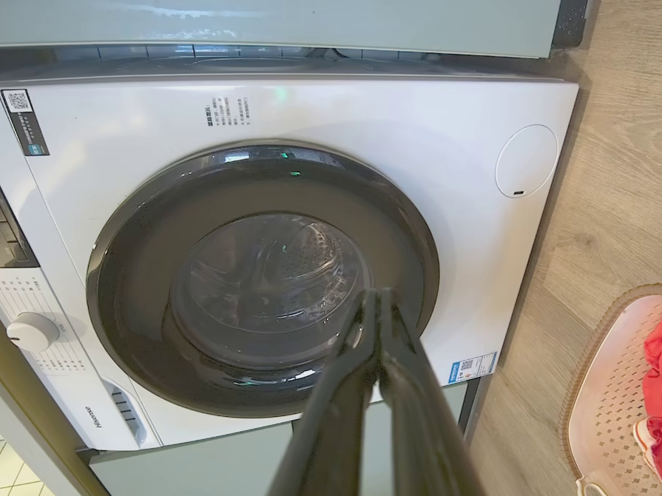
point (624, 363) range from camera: 38.2 centimeters
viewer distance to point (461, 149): 49.4 centimeters
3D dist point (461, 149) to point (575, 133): 20.3 centimeters
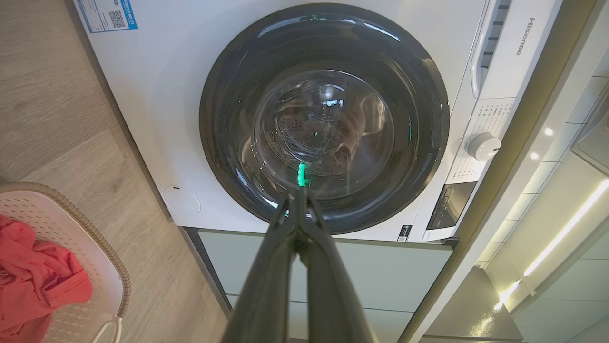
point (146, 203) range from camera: 63.3 centimeters
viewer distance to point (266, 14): 36.9 centimeters
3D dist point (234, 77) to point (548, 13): 51.3 centimeters
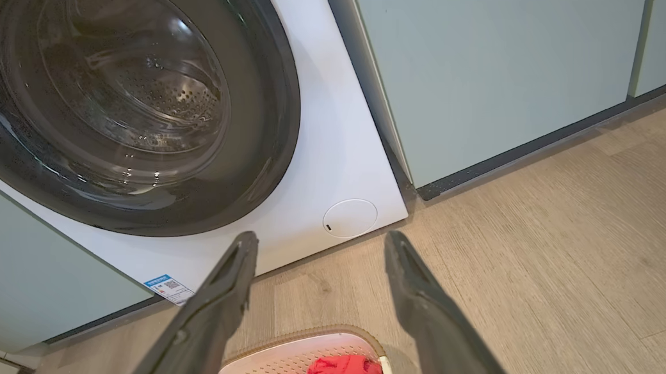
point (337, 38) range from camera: 42.7 centimeters
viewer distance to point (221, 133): 48.4 centimeters
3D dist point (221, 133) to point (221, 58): 11.9 centimeters
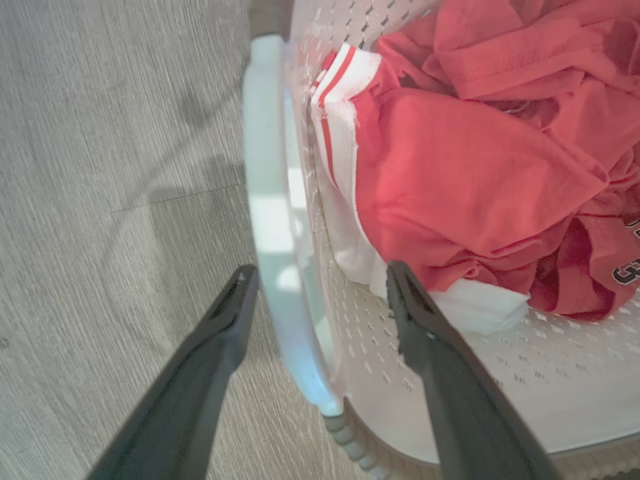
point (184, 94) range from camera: 24.7 centimeters
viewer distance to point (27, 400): 29.3 centimeters
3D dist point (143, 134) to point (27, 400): 26.2 centimeters
